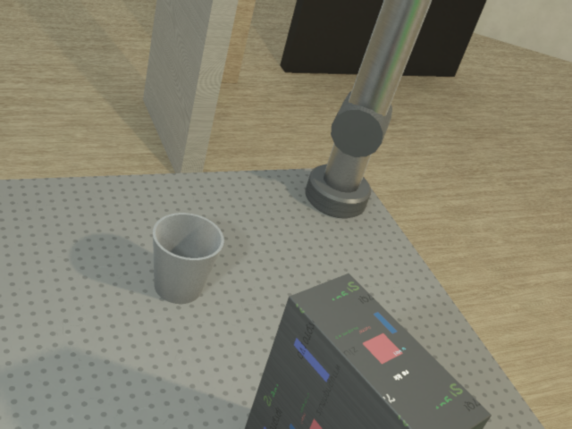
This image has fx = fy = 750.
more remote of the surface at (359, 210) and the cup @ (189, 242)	The surface at (359, 210)
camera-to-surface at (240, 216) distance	40.3 inches
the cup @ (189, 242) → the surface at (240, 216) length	5.8 inches
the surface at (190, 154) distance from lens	91.9 inches
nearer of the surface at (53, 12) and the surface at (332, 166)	The surface at (332, 166)
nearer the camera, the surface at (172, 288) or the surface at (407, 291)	The surface at (172, 288)
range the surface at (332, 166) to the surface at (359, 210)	3.0 inches
